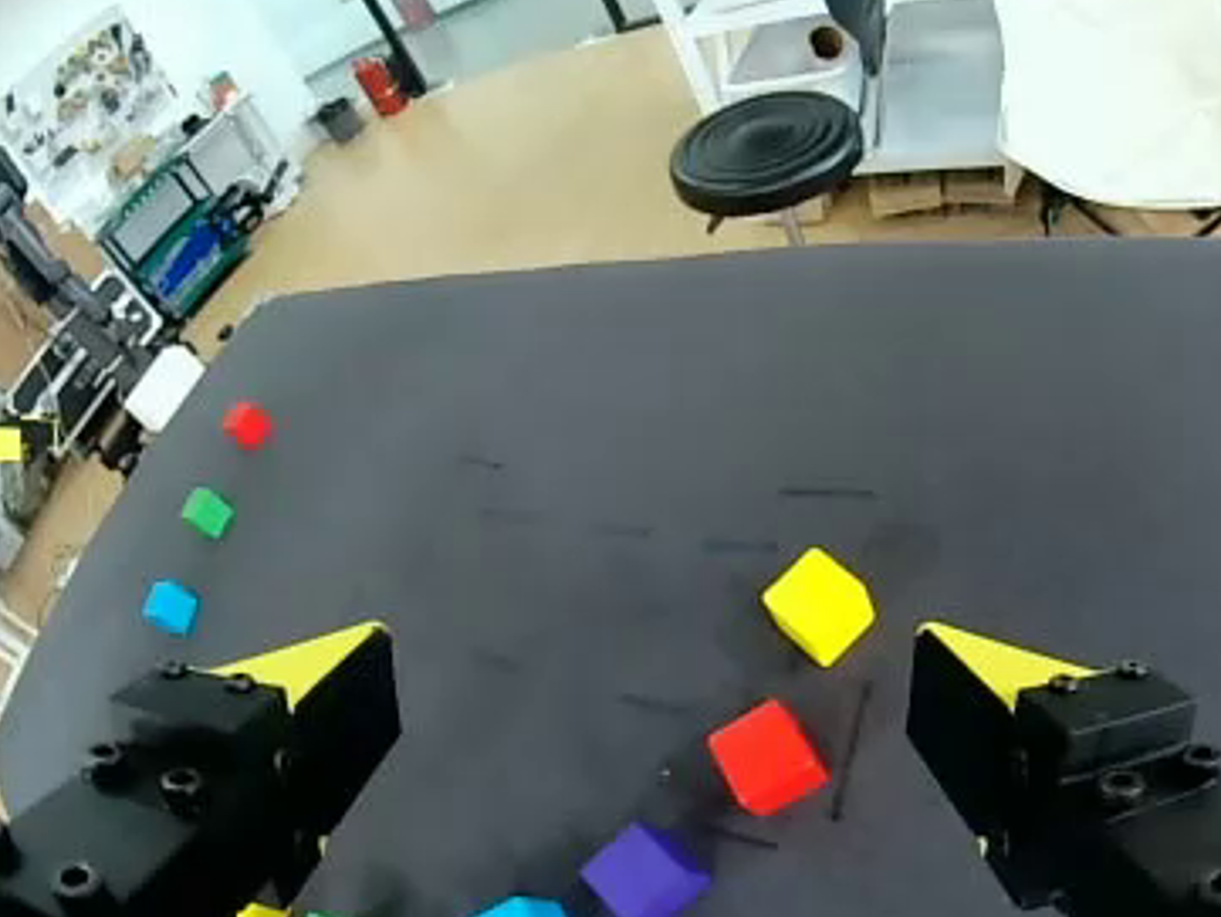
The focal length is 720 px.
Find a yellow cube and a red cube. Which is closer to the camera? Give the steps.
Yellow cube: at (816, 604), depth ≈ 25.8 cm
Red cube: at (772, 766), depth ≈ 22.1 cm
Compare the depths: 22.1 < 25.8
Answer: red cube
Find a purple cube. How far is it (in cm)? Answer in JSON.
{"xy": [637, 874], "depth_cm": 20.7}
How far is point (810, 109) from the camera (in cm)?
110.1
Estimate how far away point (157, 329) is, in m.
3.070
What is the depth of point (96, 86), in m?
3.028
